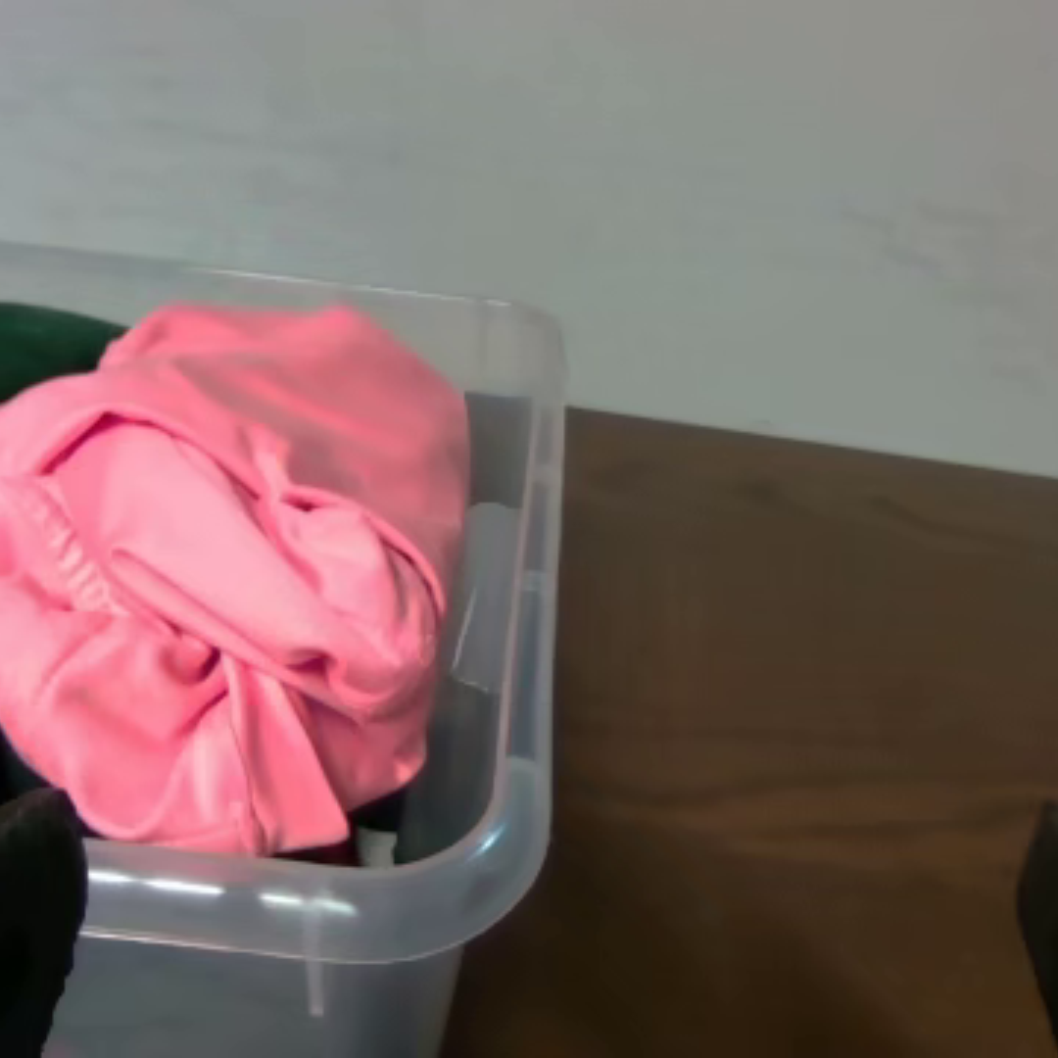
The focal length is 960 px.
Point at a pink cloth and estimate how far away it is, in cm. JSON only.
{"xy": [183, 553], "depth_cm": 18.6}
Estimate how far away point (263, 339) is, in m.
0.297
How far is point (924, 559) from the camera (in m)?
0.506
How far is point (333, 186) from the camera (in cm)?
57.3
